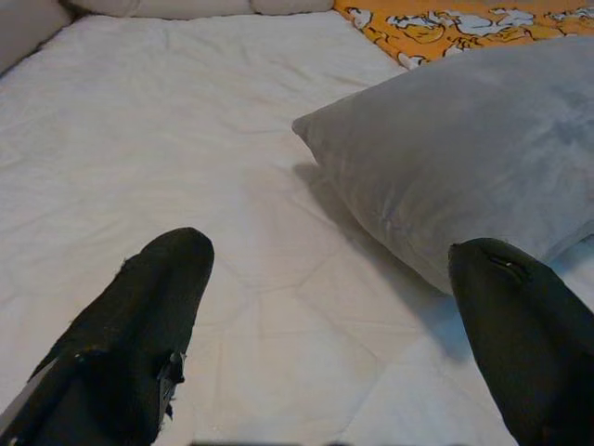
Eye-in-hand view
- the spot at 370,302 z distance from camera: 311 mm
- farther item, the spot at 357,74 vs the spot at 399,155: The spot at 357,74
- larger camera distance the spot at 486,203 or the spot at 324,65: The spot at 324,65
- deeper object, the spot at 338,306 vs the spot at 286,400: The spot at 338,306
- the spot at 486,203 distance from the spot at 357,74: 513 mm
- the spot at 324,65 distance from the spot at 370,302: 544 mm
